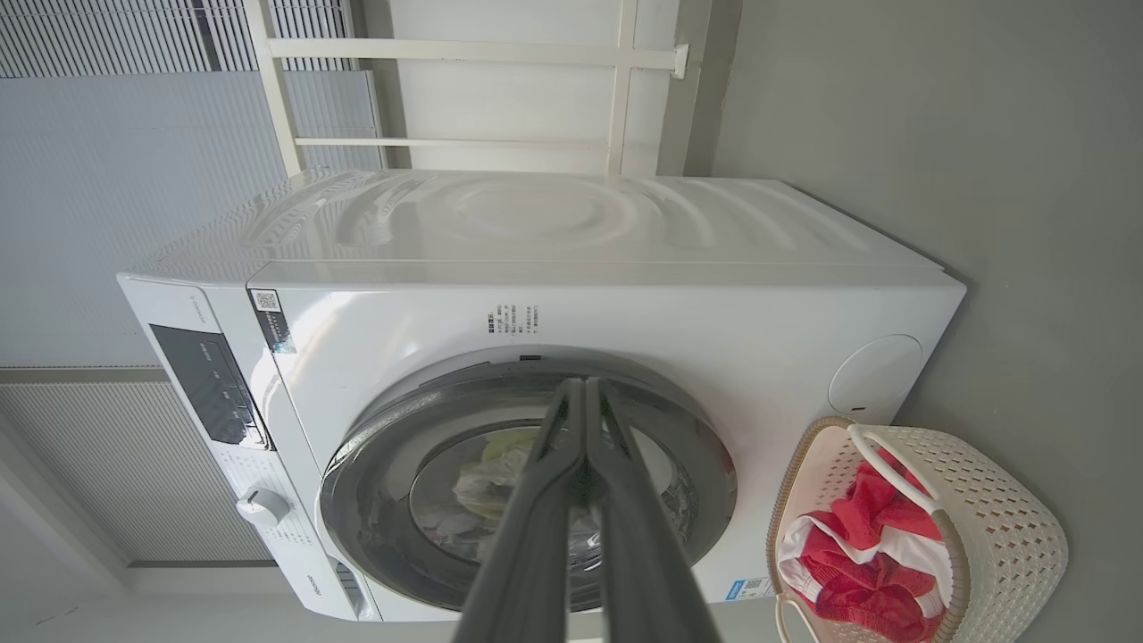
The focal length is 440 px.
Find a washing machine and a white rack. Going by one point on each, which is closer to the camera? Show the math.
Washing machine: at (375, 315), depth ≈ 37.2 cm
White rack: at (621, 56), depth ≈ 90.6 cm
Compare the depths: 37.2 < 90.6
Closer: washing machine
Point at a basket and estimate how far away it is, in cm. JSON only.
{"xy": [1002, 532], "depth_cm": 31.5}
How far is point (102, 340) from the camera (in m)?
1.189
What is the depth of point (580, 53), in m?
0.903
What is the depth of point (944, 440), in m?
0.400
